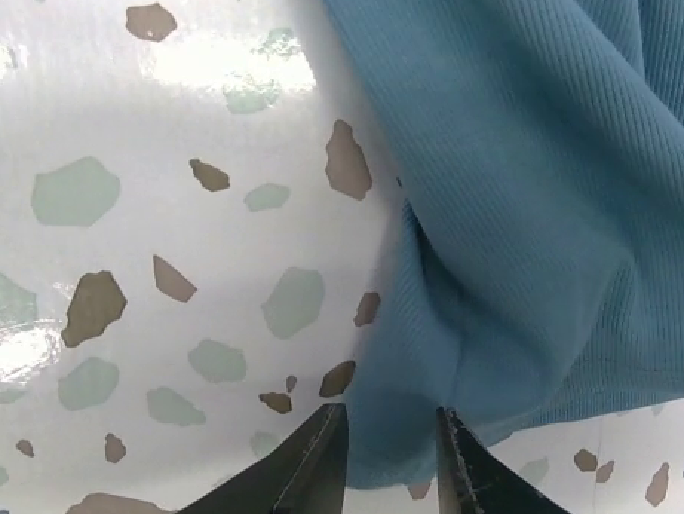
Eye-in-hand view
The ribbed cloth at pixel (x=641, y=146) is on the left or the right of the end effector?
right

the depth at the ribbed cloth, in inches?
5.8

